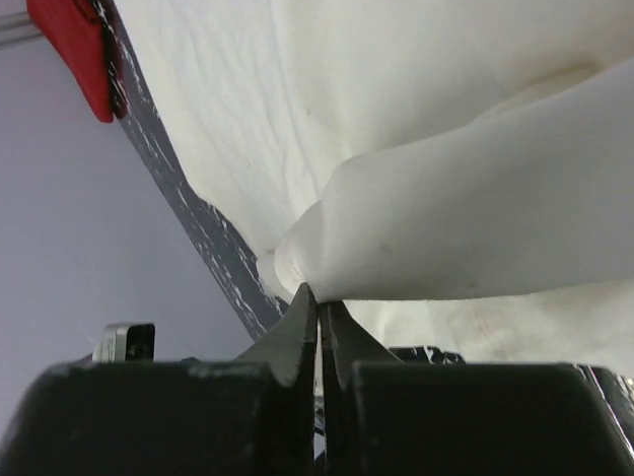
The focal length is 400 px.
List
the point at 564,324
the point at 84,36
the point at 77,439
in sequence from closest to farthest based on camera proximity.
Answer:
the point at 77,439 < the point at 564,324 < the point at 84,36

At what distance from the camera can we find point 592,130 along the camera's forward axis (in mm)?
102

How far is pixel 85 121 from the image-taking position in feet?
2.21

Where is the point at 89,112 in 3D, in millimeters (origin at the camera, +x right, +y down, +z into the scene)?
(-386, -214, 678)

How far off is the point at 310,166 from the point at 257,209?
12.4 centimetres

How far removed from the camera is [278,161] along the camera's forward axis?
11.16 inches

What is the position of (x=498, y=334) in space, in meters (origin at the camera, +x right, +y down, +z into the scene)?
(0.085, 0.045, 0.182)

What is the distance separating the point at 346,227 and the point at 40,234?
2.157 feet

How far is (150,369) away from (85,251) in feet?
2.31

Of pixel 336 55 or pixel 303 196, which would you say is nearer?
pixel 336 55

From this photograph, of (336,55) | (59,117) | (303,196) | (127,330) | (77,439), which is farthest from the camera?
(59,117)

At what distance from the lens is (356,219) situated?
0.445 ft

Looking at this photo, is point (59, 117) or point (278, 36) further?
point (59, 117)

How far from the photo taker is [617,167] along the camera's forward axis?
10.3cm

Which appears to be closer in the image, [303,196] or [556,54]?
[556,54]

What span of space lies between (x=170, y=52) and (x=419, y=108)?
25.8 cm

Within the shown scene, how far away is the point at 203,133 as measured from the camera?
0.36 meters

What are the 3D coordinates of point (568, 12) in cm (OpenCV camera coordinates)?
(6.9, -6.2, 10.7)

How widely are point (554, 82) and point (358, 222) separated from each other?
73mm

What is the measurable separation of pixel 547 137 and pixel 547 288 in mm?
48

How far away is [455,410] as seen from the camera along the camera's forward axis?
1.24 inches

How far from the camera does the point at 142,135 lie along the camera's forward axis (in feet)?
1.89

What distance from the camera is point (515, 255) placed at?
121mm
